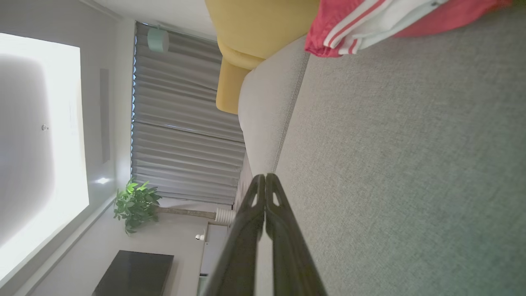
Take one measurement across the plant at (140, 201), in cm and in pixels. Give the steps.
True size ≈ 68.8 cm
Opposite edges: (114, 215), (156, 194)
Apparent size = √((156 − 114)² + (215 − 194)²) = 47 px
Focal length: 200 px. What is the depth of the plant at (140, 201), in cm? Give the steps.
Distance from the camera = focal length × true size ÷ apparent size = 200 × 68.8 ÷ 47 = 292.8 cm
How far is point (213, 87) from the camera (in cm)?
341.3
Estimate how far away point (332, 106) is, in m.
0.24
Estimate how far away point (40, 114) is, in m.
2.17
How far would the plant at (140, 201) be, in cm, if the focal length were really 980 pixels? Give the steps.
Distance from the camera = focal length × true size ÷ apparent size = 980 × 68.8 ÷ 47 = 1434.6 cm
